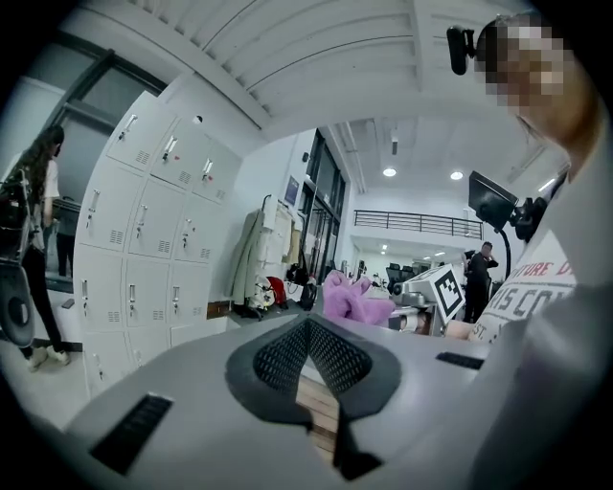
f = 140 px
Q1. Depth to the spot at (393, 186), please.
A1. The distance between the lens and the spot at (393, 186) is 605.9 centimetres.

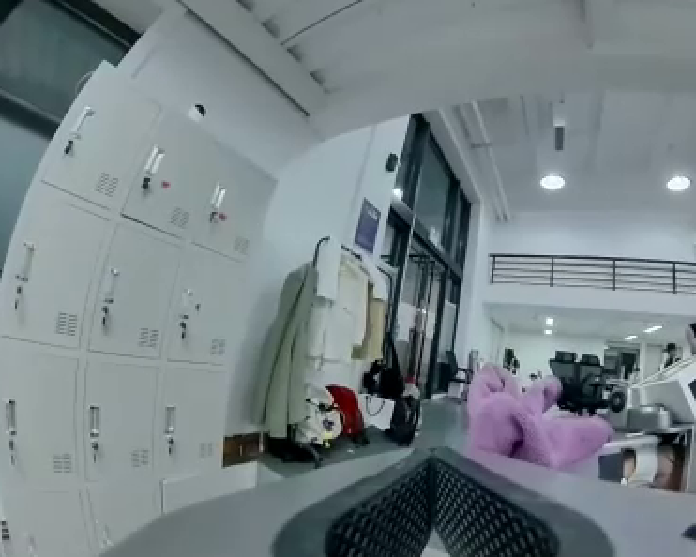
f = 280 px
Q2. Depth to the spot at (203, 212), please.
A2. The distance between the lens and the spot at (203, 212) is 118.2 centimetres.

